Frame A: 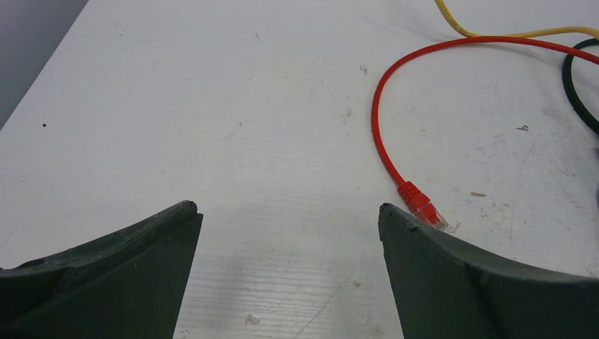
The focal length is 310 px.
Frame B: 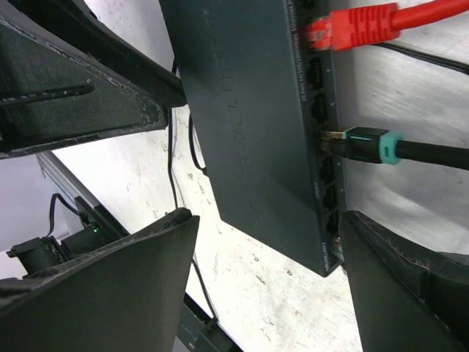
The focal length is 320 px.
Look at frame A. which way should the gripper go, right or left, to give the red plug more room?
left
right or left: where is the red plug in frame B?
right
